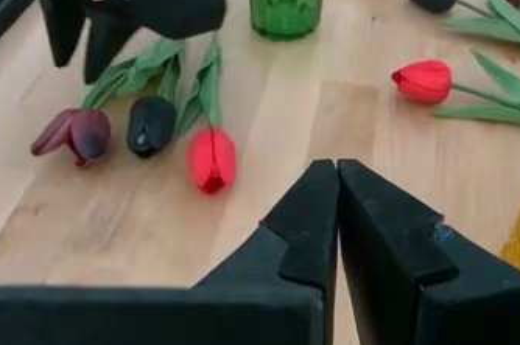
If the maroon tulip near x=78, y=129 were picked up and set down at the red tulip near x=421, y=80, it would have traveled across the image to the right.
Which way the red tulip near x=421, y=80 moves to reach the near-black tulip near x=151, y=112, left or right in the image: left.
